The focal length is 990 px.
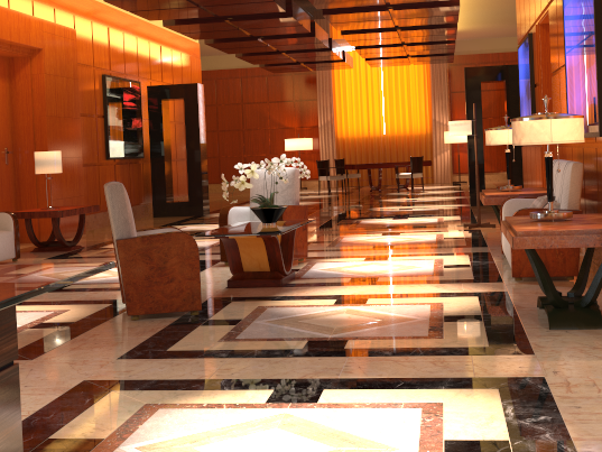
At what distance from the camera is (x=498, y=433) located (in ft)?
12.8

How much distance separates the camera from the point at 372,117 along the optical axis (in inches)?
1160

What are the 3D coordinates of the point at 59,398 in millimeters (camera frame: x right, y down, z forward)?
(-1147, 819, 4752)

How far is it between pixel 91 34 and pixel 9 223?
19.1 ft

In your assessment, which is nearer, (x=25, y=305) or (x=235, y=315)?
(x=235, y=315)

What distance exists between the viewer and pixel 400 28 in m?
18.4

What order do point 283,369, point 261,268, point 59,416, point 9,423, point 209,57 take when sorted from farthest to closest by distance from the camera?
1. point 209,57
2. point 261,268
3. point 283,369
4. point 59,416
5. point 9,423

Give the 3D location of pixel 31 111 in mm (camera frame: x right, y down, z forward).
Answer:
(-3804, -1615, 13882)

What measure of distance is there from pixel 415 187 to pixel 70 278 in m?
24.1

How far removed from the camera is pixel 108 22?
17.1m

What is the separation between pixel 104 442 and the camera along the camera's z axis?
13.1 feet

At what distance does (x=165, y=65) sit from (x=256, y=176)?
41.0 ft

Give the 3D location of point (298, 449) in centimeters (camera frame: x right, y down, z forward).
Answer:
(-1, 84, 380)

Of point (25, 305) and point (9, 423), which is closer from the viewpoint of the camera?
point (9, 423)

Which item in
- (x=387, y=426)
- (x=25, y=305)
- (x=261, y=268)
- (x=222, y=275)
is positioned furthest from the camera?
(x=222, y=275)

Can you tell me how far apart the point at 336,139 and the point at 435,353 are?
964 inches

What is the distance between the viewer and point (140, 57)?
61.8ft

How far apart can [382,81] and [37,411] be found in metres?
25.6

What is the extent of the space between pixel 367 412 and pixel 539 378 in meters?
0.97

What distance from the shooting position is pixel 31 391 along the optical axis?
491 cm

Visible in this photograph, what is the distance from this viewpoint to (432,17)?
16.6 meters

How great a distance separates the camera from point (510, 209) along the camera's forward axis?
9595 mm
